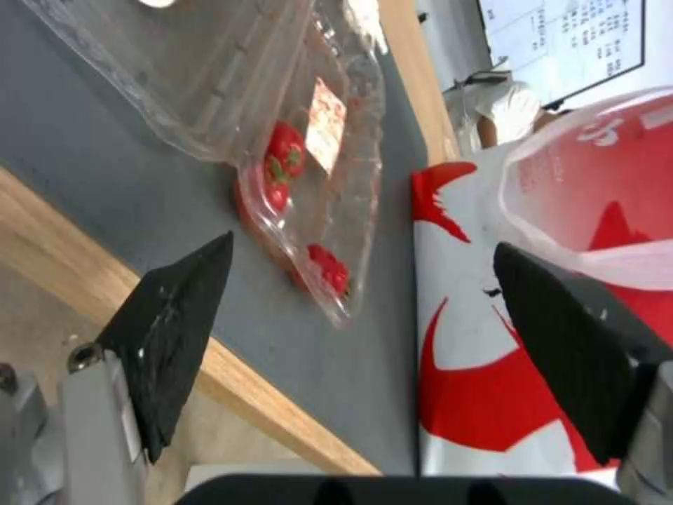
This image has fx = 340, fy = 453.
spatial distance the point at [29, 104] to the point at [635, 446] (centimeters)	17.8
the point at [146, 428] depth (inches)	2.9
